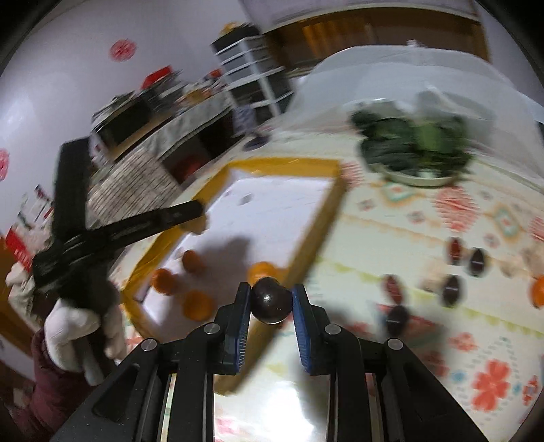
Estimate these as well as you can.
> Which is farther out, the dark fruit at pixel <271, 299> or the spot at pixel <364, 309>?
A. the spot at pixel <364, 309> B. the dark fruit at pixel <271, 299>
A
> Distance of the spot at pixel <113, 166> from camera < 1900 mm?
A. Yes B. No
A
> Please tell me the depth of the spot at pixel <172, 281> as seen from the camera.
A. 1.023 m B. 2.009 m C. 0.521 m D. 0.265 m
D
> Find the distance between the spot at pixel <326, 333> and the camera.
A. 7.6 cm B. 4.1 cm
A
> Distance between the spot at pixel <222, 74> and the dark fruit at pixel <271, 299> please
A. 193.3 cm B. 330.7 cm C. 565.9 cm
A
